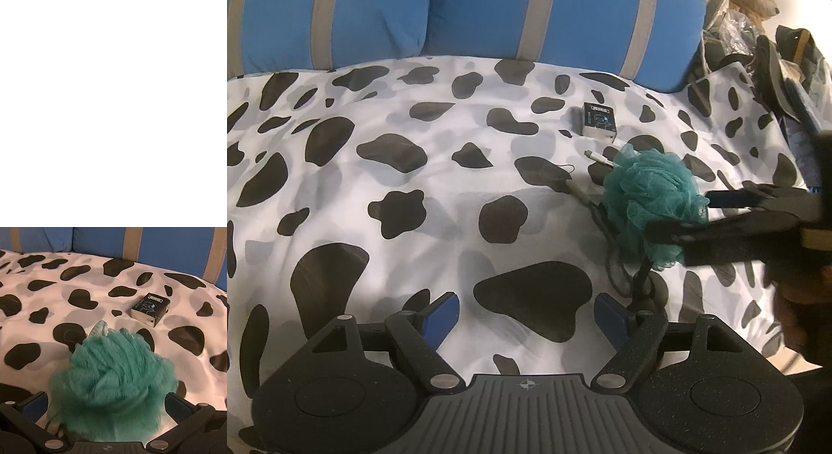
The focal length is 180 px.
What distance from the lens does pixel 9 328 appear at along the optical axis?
29.4 centimetres

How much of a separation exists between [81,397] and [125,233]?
431mm

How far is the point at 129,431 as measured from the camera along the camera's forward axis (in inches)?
5.61

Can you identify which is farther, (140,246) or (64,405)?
(140,246)

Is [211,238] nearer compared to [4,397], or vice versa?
[4,397]

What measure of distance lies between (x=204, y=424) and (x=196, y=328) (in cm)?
27.3

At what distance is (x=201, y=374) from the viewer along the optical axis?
0.792 feet

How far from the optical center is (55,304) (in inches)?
13.78

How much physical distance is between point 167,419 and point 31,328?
0.863ft

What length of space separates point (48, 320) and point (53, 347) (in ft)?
0.219

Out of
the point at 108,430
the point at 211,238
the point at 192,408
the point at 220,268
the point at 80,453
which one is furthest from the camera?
the point at 220,268

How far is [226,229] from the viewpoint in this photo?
32.0 centimetres

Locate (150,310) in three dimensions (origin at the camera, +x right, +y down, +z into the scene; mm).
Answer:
(66, -54, 317)

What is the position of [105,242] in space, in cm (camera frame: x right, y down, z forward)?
(-2.0, -27.3, 44.9)

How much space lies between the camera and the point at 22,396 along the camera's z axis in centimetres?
21.8

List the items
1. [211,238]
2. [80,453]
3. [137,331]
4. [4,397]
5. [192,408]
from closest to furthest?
[80,453]
[192,408]
[4,397]
[137,331]
[211,238]

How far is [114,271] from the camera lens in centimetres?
43.9

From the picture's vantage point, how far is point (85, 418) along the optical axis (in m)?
0.146

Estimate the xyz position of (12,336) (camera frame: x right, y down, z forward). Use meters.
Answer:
(-0.177, -0.009, 0.282)

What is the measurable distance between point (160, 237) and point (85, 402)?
42.6 cm

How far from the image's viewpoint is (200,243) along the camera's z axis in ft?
1.203

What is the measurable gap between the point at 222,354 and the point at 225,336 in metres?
0.044

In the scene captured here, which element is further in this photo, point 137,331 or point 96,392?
point 137,331
